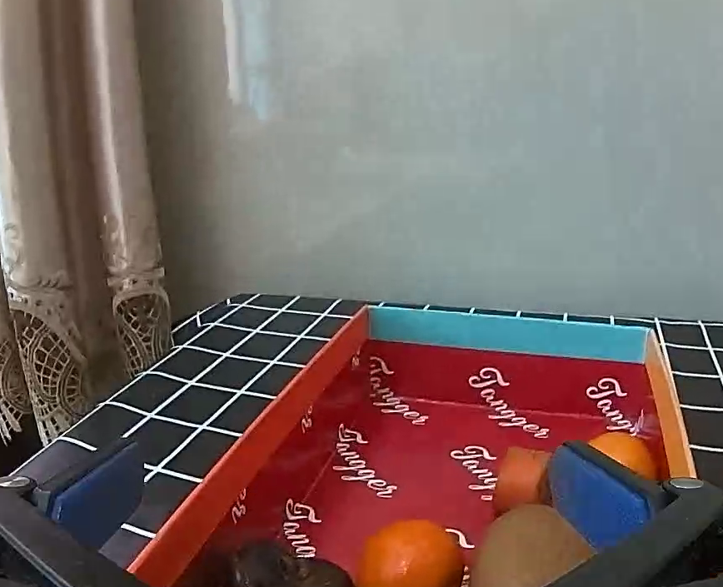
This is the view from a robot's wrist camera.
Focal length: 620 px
please estimate depth for the point at 336,483
Answer:
29.7cm.
please estimate depth for the dark fruit seen at 296,579
Answer:
19.9cm.
please estimate depth for the tangerine seen at 411,566
Answer:
19.5cm.
please estimate depth for the kiwi seen at 521,558
Answer:
18.3cm.
